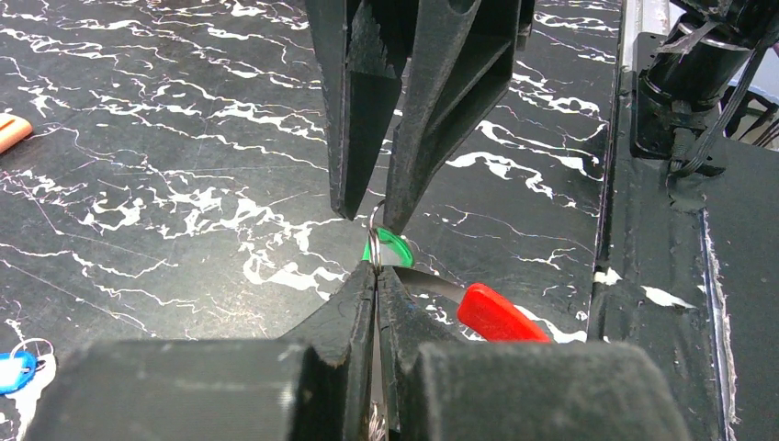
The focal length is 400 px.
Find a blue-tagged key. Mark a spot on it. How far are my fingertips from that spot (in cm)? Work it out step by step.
Where the fingertips would meet: at (375, 271), depth ~ 14.9 cm
Blue-tagged key: at (23, 360), depth ~ 21.9 cm
Ahead = object depth - fingertip depth = 21.9 - 14.9 = 7.0 cm
Right of the fingertips ~ -19.8 cm
Down from the fingertips ~ 5.8 cm
Total distance = sqrt(ahead**2 + right**2 + down**2) = sqrt(7.0**2 + (-19.8)**2 + 5.8**2) = 21.8 cm
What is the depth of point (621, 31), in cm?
44.8
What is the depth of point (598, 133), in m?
0.34
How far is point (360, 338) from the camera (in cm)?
8.0
